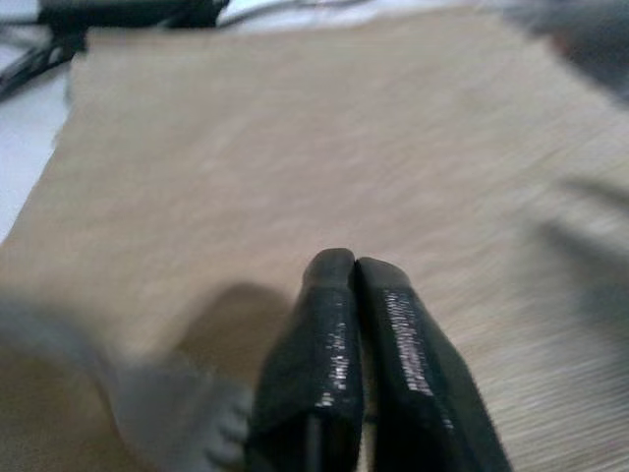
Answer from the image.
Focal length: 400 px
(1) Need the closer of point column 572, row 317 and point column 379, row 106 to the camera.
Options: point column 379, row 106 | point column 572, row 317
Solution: point column 572, row 317
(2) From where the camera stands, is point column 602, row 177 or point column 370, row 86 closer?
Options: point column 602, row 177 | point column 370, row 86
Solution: point column 602, row 177
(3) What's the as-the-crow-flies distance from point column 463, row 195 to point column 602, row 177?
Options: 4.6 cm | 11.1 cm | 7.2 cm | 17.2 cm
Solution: 7.2 cm
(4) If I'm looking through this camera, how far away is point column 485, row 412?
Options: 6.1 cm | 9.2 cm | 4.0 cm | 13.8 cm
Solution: 6.1 cm
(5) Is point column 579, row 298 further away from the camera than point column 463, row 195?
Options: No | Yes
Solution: No
